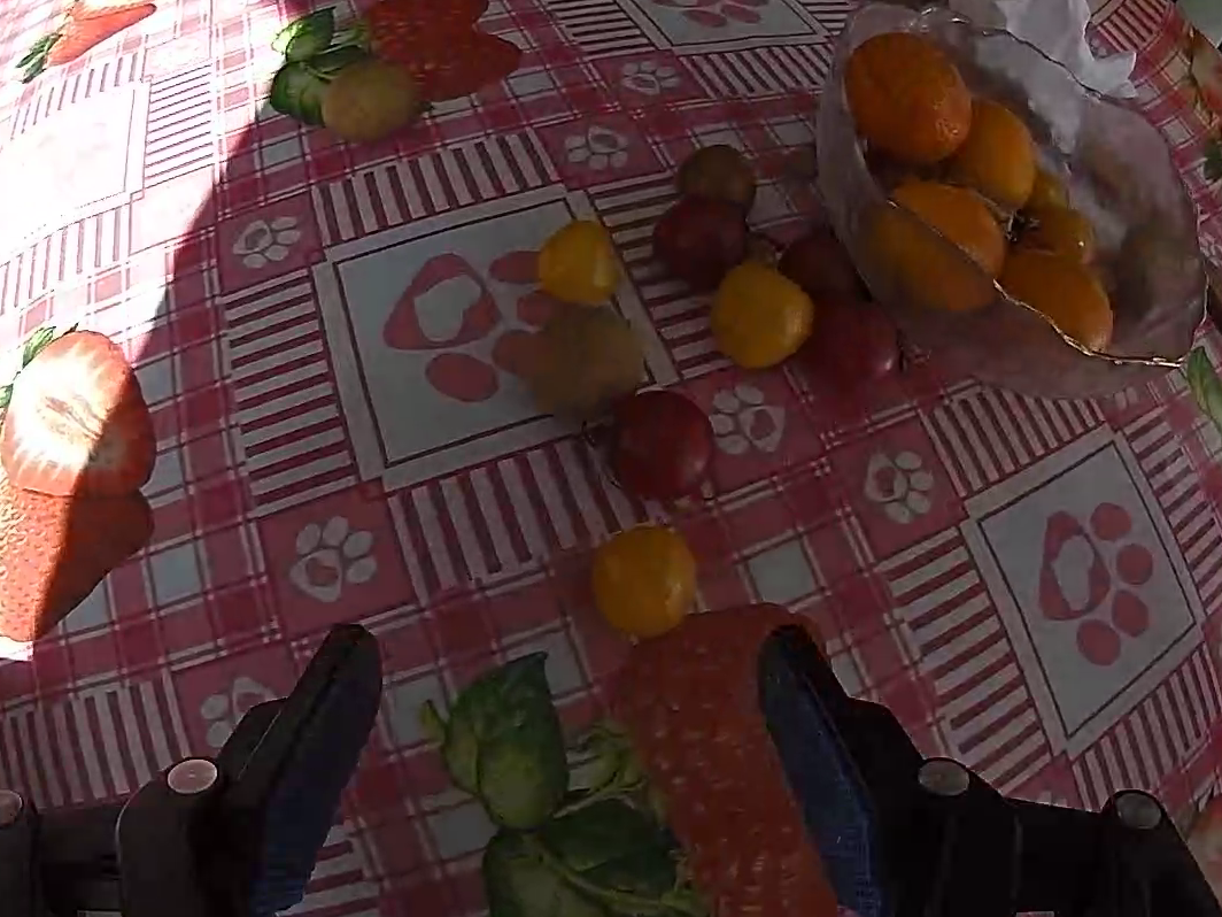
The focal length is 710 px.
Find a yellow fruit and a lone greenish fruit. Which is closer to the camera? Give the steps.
Yellow fruit: at (643, 582), depth: about 12.8 cm
Lone greenish fruit: at (370, 99), depth: about 17.3 cm
Comparison: 12.8 < 17.3
Closer: yellow fruit
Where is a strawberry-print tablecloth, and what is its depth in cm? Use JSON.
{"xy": [102, 185], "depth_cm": 18.2}
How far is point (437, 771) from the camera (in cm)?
12.6
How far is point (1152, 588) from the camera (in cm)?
14.3
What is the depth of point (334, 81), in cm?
17.4
